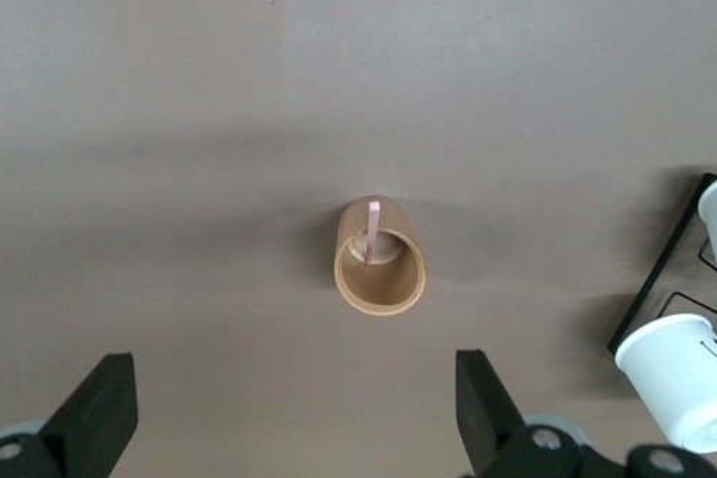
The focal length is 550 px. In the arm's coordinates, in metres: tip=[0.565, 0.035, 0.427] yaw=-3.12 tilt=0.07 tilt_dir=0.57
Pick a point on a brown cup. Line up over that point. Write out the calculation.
Brown cup: at (376, 283)
Going straight down, the gripper lands at: (343, 155)
Offset right in the picture ≈ 0.033 m
Offset up in the picture ≈ -0.110 m
Picture right, in the arm's axes = (cos(yaw), sin(yaw)) = (cos(-3.12), sin(-3.12)) = (-1.000, -0.022)
Picture up, in the arm's axes = (-sin(yaw), cos(yaw)) = (0.022, -1.000)
Move = offset right * picture right + offset up * picture up = 0.033 * (-1.000, -0.022) + (-0.110) * (0.022, -1.000) = (-0.035, 0.109) m
Goal = tip + move = (0.565, 0.035) + (-0.035, 0.109) = (0.530, 0.144) m
Distance to move = sqrt((-0.035)^2 + 0.109^2) = 0.114 m
Already lined up (within 0.02 m)? 0.114 >= 0.02, so no
